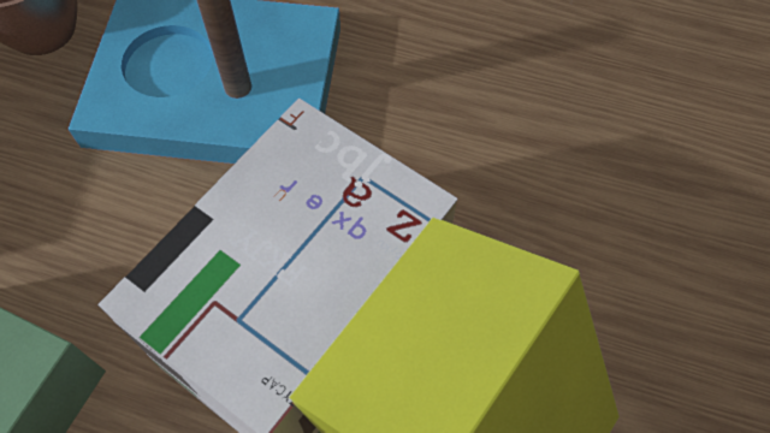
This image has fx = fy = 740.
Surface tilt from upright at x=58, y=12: 10 degrees
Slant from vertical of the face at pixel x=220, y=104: 90 degrees
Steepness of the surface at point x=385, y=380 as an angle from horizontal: 26 degrees
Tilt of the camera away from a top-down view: 27 degrees
